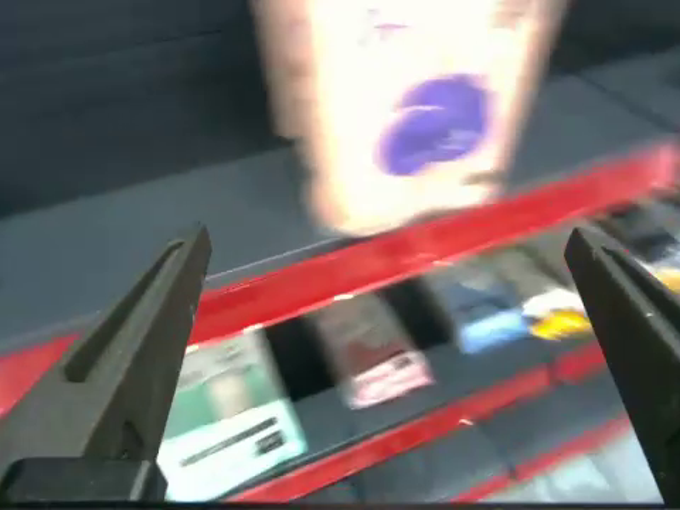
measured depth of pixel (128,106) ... 47.5 centimeters
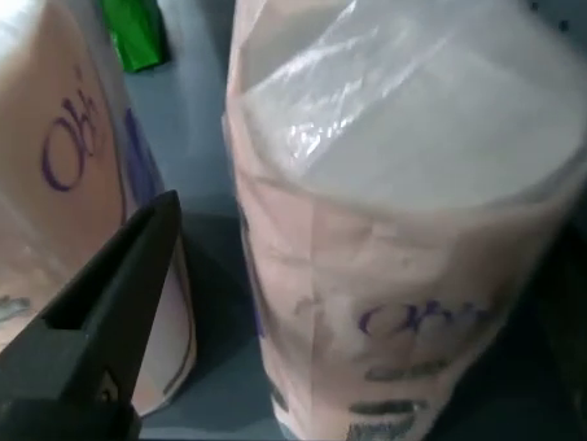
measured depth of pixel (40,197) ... 12.4 centimeters
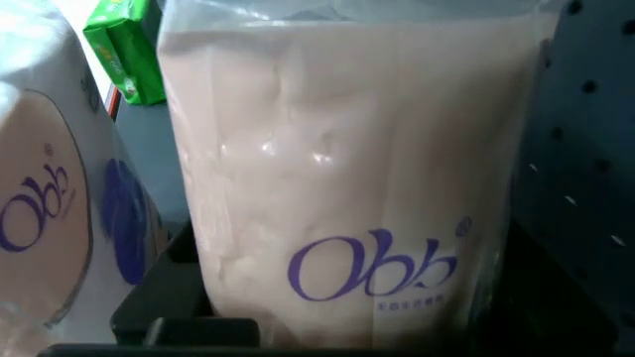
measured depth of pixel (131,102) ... 44.6 centimeters
